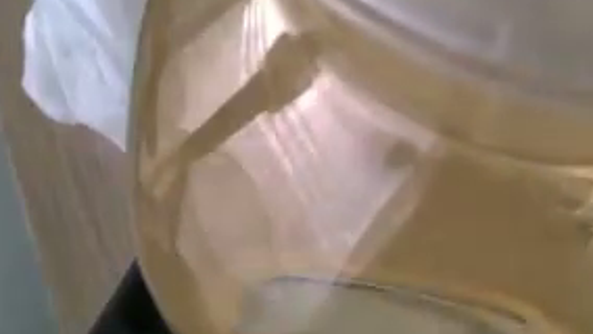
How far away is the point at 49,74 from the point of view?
0.454 meters

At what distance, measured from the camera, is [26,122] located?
48.2 cm

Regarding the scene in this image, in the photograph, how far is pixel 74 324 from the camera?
0.391 metres

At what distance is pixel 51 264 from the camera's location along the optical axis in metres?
0.415

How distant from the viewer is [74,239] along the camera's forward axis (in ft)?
1.407

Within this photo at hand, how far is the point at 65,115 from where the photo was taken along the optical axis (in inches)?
18.16
